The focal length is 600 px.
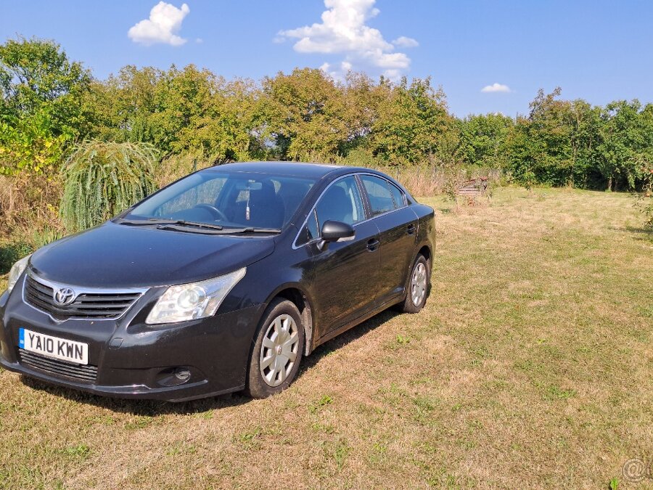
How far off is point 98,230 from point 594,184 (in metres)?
33.6

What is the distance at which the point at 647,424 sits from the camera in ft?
13.4

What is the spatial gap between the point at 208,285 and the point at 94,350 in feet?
2.50

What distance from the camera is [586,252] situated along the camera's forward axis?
10691mm

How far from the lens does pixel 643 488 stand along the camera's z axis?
10.9 ft

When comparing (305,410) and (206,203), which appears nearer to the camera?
(305,410)

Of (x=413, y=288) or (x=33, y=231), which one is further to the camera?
(x=33, y=231)

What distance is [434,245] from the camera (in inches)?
278

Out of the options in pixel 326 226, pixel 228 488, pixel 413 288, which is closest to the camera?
pixel 228 488

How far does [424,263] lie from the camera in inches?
268

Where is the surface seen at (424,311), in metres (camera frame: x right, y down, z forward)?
(1.11, 0.75, 6.82)

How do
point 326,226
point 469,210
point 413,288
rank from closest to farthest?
point 326,226
point 413,288
point 469,210

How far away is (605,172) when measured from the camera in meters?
32.4

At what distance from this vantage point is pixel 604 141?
106ft

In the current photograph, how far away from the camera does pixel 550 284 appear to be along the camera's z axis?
8.22m

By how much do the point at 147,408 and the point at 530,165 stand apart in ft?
110

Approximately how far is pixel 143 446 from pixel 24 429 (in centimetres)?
78

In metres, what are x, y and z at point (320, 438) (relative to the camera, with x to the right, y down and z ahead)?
(-0.04, 1.20, 3.74)

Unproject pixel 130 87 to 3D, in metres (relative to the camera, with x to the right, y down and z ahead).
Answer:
(-21.46, -17.28, 66.32)

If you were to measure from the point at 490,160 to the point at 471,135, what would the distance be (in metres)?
2.46

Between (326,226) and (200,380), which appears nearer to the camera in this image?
(200,380)

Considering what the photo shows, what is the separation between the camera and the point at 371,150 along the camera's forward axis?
118ft

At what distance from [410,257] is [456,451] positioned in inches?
112
